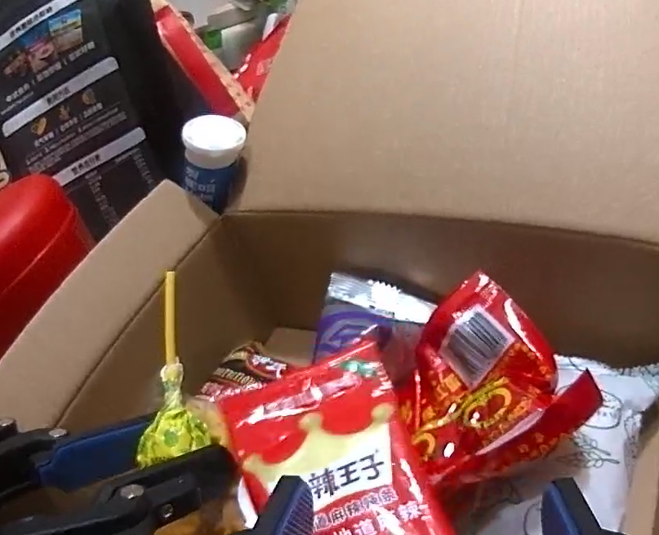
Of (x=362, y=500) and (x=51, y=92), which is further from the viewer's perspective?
(x=51, y=92)

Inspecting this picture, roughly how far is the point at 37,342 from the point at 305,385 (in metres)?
0.123

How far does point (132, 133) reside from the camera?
0.945 feet

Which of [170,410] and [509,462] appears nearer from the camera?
[509,462]

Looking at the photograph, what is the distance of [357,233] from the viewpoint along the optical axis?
23.6 cm

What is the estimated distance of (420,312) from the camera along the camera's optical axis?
229 mm

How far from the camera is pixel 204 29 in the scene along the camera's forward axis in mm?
550

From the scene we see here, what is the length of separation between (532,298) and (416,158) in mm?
81

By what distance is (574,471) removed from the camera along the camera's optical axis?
152 millimetres

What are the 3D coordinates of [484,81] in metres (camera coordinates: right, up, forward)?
(0.067, 0.089, 0.215)

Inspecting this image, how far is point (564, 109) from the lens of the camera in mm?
193

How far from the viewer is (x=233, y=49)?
550mm

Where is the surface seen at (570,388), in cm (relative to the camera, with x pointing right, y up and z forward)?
(6.9, -3.4, 13.0)

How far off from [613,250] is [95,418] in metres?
0.231

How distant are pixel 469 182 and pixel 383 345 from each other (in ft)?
0.258

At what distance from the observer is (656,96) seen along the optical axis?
17.4 centimetres

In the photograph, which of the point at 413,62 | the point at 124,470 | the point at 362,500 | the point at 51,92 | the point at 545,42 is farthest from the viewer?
the point at 51,92

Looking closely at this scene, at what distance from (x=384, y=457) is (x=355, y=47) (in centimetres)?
21.0

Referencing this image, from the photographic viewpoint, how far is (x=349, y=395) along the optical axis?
0.165 meters

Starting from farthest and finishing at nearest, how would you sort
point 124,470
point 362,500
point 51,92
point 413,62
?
point 51,92 > point 413,62 > point 124,470 > point 362,500

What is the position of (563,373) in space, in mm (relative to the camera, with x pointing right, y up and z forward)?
(94, -42, 183)

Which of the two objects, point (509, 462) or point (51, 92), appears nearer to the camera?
point (509, 462)

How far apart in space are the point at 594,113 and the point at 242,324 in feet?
0.703
